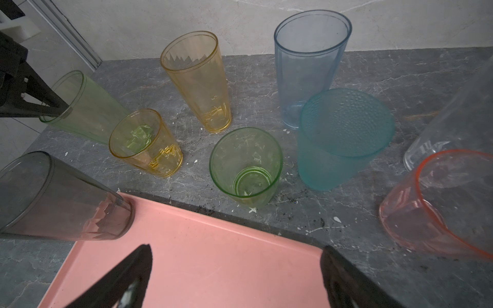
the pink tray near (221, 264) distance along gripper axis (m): 0.080
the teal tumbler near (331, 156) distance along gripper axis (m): 0.074
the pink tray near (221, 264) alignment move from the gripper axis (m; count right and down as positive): -0.016, 0.137
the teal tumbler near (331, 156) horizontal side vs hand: right
